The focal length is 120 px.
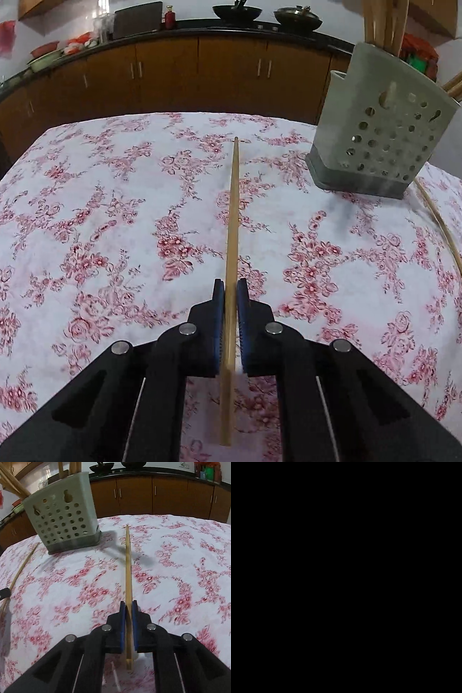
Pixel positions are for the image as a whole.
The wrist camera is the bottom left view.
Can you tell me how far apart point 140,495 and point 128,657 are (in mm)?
1375

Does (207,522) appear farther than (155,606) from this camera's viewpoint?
Yes

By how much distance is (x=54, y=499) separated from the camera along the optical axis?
0.145 meters

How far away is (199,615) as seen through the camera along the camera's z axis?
0.348ft

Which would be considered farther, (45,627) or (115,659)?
(45,627)

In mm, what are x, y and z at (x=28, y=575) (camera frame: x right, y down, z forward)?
(-193, -3, 208)

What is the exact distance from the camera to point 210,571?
0.461ft

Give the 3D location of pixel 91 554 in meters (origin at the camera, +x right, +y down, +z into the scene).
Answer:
(-0.046, -0.042, 0.210)

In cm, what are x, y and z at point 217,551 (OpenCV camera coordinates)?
(20.5, -5.3, 16.7)

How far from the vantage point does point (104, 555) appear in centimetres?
20.0

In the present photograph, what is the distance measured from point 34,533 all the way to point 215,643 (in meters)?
2.156

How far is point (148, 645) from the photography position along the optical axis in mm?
59

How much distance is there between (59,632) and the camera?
0.124m

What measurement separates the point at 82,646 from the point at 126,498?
1377 mm

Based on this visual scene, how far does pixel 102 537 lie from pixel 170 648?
23.5 cm

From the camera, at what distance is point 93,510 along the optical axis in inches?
7.73

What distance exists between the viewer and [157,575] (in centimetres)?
15.4

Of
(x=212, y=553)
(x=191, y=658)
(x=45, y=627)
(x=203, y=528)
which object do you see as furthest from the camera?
(x=203, y=528)

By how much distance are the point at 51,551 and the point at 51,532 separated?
5.2cm

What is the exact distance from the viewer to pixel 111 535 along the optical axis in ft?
0.798

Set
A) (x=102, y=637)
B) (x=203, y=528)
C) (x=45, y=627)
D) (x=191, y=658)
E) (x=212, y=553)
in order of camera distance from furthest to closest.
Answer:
1. (x=203, y=528)
2. (x=212, y=553)
3. (x=45, y=627)
4. (x=102, y=637)
5. (x=191, y=658)

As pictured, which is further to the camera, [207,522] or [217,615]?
[207,522]

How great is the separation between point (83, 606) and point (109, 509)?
4.416 ft
